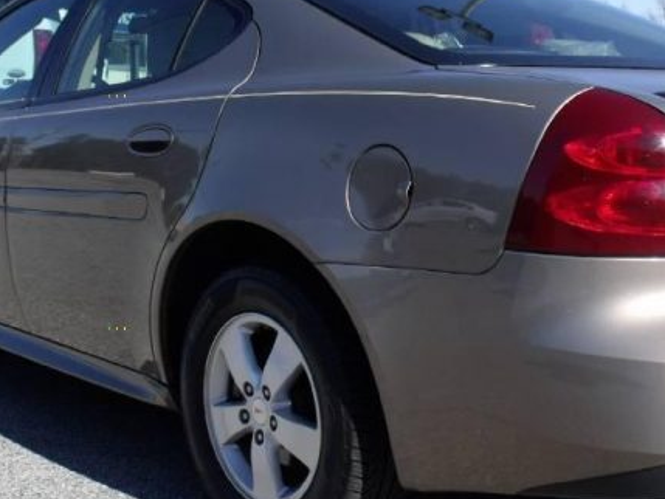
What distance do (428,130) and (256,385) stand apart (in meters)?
0.82

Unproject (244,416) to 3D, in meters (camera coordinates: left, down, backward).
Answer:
(0.22, 0.42, -2.99)

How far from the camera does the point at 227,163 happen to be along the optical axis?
2954 millimetres

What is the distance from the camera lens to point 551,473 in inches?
93.7

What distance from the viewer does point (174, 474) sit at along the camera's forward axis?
141 inches

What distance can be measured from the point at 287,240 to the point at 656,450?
966 mm

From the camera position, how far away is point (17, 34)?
4375mm

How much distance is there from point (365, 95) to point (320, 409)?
0.72 metres

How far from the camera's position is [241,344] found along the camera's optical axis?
2973 mm

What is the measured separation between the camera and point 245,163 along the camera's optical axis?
9.51ft

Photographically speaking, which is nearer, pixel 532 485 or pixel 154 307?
pixel 532 485

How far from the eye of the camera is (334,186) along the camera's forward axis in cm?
265

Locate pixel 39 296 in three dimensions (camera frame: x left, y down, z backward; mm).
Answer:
(903, 146, -3749)

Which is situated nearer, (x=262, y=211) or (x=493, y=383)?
(x=493, y=383)

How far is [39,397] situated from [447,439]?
92.3 inches

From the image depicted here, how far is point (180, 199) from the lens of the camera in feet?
10.1

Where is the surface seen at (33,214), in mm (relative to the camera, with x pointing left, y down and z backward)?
(913, -107, -3717)

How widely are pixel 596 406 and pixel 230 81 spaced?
1.37 m

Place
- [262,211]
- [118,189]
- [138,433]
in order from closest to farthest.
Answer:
1. [262,211]
2. [118,189]
3. [138,433]

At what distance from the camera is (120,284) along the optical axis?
3.35m

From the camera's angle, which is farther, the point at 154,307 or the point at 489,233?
the point at 154,307

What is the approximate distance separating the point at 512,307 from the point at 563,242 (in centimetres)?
16

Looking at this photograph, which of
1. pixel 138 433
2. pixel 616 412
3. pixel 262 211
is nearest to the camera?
pixel 616 412
